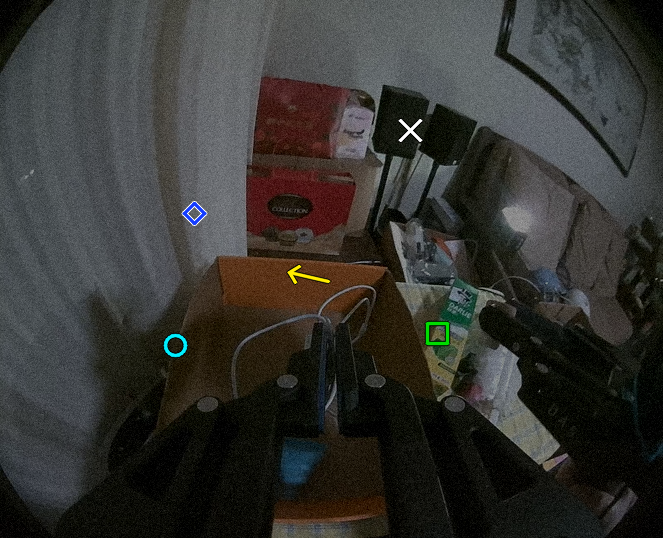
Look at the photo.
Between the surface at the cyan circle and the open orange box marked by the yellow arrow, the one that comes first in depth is the surface at the cyan circle.
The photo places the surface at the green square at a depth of 13.6 inches.
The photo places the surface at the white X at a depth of 27.5 inches.
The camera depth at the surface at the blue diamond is 11.8 inches.
